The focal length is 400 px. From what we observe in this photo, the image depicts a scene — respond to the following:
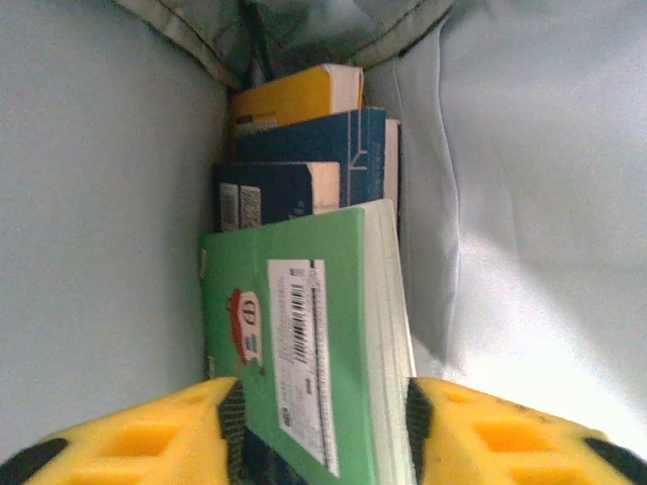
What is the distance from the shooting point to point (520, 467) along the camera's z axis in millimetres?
57

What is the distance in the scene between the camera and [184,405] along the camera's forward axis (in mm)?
75

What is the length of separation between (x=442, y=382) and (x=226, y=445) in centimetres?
4.6

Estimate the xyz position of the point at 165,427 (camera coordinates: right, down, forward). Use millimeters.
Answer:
(-28, 32, 70)

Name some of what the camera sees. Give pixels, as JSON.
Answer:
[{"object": "stacked books", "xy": [304, 142]}, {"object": "small green book", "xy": [304, 304]}]

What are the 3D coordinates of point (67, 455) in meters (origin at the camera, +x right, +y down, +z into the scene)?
(-0.039, 0.032, 0.060)

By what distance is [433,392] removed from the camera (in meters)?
0.08

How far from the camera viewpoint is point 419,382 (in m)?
0.09

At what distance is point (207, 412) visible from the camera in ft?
0.24

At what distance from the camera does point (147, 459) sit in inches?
2.31

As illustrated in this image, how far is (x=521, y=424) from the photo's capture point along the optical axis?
0.07 m

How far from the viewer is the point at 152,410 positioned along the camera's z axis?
2.88 inches
